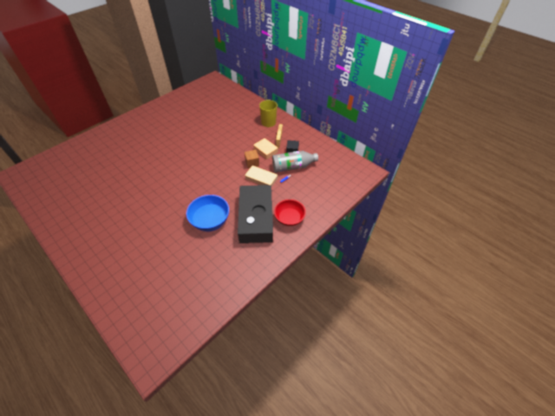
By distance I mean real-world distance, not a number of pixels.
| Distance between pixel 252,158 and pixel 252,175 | 0.068 metres |
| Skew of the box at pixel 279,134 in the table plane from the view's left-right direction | 83° |
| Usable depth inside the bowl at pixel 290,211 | 0.028 metres |
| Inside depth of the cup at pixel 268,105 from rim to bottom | 0.078 metres |
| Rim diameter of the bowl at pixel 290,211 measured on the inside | 0.093 metres |
